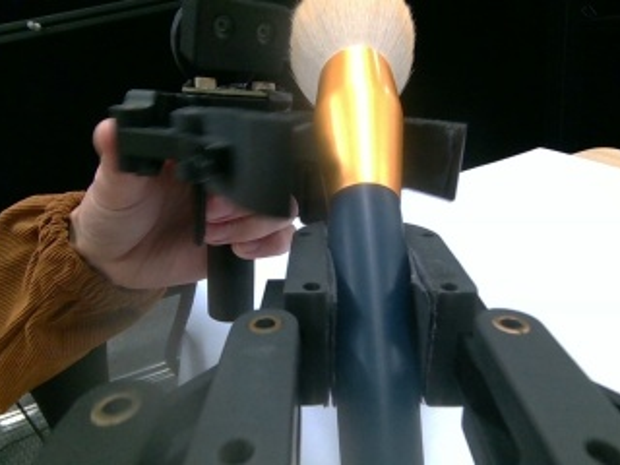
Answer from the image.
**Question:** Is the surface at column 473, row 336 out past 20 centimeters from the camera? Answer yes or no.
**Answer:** No

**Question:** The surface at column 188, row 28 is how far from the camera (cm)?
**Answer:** 18.2

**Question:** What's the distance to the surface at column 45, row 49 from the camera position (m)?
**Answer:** 1.018

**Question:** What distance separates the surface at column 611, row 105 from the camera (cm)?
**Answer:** 117.9

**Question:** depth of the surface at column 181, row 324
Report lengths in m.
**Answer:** 0.379

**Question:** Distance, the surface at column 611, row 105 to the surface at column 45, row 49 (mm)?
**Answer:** 1513

